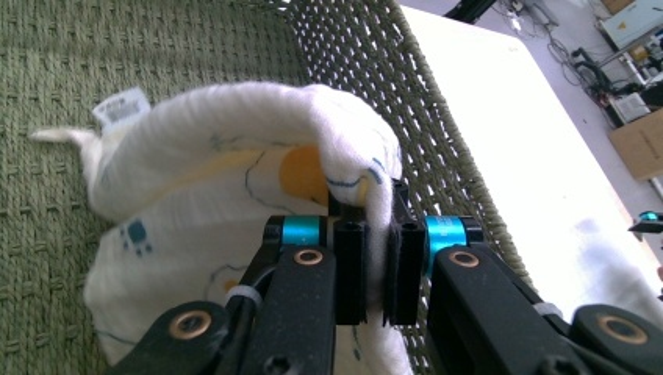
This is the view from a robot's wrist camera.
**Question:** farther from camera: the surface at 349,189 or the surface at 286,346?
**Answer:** The surface at 349,189.

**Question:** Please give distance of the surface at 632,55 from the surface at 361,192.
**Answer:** About 450.9 cm.

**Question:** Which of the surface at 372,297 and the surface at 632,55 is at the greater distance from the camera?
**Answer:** The surface at 632,55.

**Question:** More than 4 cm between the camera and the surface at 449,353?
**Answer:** Yes.

